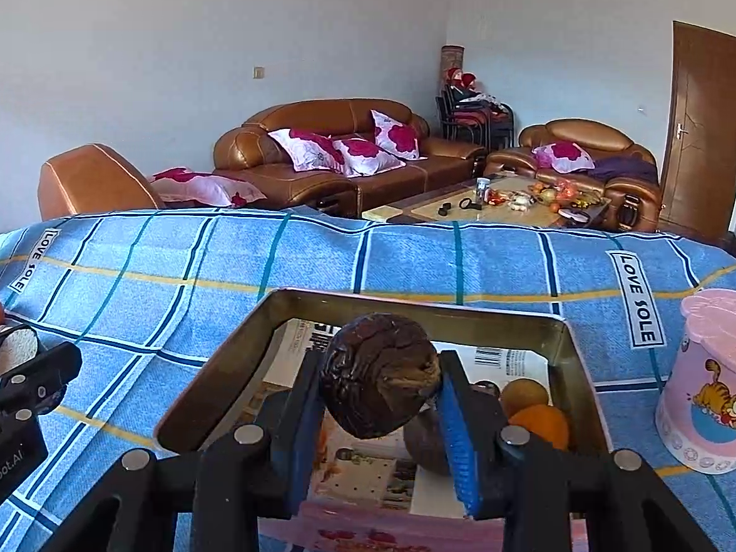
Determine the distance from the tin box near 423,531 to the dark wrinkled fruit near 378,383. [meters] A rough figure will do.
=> About 0.07 m.
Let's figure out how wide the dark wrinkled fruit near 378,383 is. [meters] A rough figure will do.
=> About 0.04 m.
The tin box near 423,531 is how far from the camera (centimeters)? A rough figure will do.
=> About 11 cm.
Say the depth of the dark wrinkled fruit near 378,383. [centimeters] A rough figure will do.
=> Approximately 10 cm.
